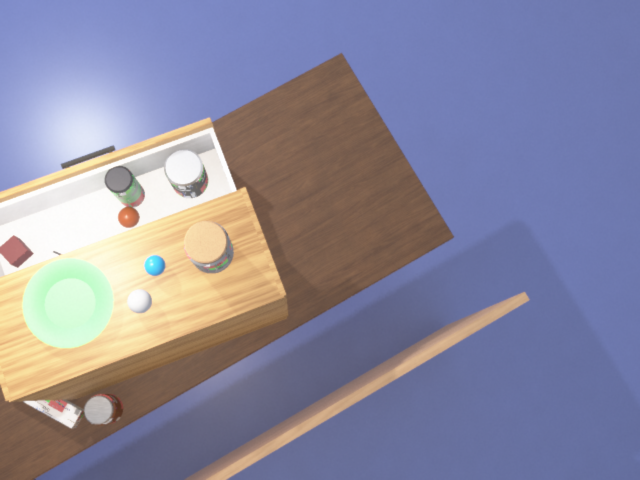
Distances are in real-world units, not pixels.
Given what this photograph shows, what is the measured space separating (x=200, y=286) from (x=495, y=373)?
4.632 feet

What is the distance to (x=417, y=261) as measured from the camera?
8.867 feet

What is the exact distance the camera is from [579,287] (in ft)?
8.867

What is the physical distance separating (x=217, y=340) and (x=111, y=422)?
0.302 metres

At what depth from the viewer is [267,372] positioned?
2.627 metres

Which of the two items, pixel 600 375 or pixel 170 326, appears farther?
pixel 600 375

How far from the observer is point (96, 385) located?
1782mm

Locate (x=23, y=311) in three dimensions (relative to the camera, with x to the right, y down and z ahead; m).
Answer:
(-0.523, 0.126, 1.479)

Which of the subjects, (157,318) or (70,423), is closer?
(157,318)

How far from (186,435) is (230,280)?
4.004 ft

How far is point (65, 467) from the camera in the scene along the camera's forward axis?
255.9 centimetres

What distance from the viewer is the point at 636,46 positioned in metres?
2.855

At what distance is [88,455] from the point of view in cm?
256.7

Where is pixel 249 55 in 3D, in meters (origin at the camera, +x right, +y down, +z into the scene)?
(-0.236, -0.619, 2.810)

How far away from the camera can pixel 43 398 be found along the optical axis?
162.9 centimetres

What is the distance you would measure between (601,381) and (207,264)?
66.47 inches

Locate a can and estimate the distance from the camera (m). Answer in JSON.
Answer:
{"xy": [186, 173], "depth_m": 1.585}

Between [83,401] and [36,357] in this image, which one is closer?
[36,357]
